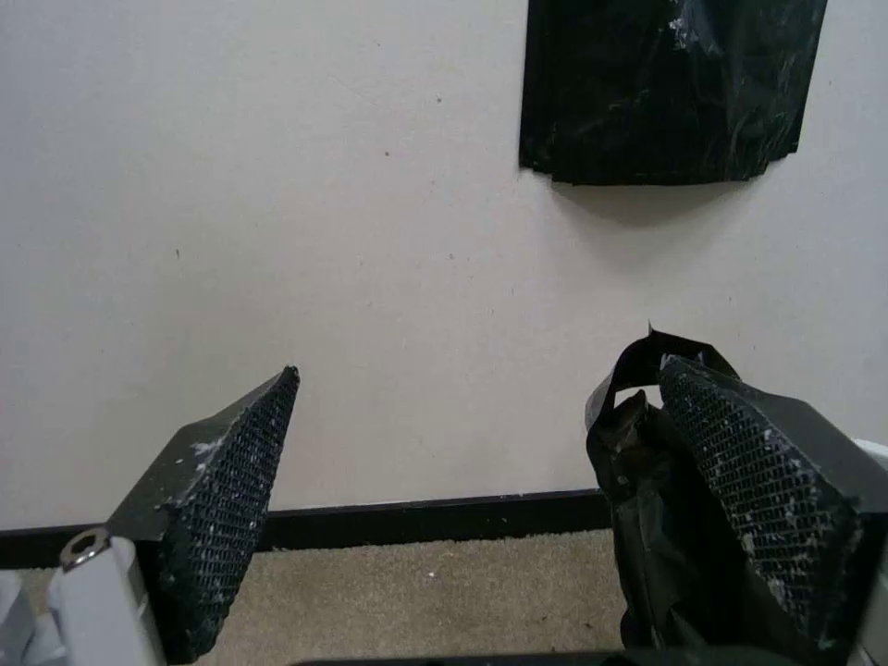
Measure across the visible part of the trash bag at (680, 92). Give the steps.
Actual size: about 31.3 cm
Endpoints: (524, 92), (807, 92)
Size in the image = 807 - 524 = 283 px
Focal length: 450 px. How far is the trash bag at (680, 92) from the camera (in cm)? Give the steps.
Depth = focal length * actual size / size in the image = 450 * 31.3 / 283 = 49.8 cm
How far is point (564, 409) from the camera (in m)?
0.622
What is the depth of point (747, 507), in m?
0.090
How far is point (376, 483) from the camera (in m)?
0.652
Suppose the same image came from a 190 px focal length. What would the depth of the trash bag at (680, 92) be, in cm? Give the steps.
Depth = focal length * actual size / size in the image = 190 * 31.3 / 283 = 21.0 cm
